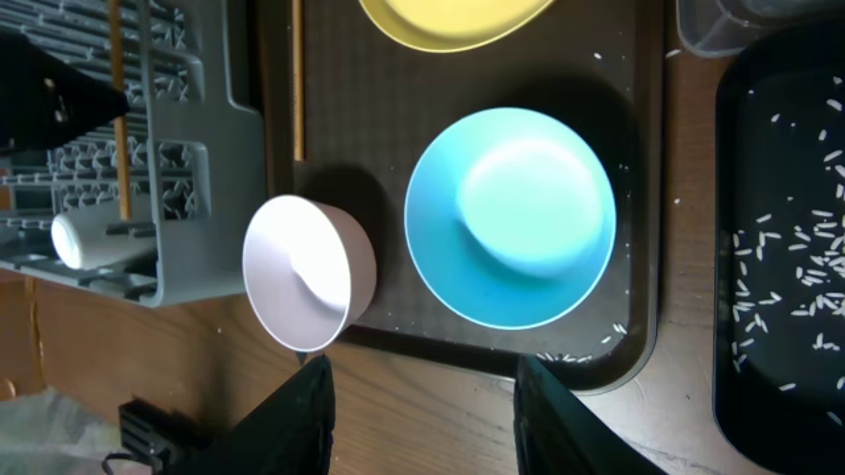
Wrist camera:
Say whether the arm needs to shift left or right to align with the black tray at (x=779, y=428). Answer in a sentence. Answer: To center on the black tray at (x=779, y=428), the arm must translate right.
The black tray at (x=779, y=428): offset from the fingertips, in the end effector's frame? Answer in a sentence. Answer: It's 7.0 in to the right, 4.0 in down and 3.1 in forward in the gripper's frame.
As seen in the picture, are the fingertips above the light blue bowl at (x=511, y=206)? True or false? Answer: False.
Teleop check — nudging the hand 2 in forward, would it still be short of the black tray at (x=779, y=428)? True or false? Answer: true
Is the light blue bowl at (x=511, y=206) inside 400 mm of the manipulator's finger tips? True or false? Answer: true
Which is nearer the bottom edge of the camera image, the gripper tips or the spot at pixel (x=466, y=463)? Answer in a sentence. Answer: The spot at pixel (x=466, y=463) is closer to the bottom edge than the gripper tips.
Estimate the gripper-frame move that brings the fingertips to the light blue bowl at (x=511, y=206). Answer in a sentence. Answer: You'd move 2.2 in to the right, 0.9 in down and 7.1 in forward.
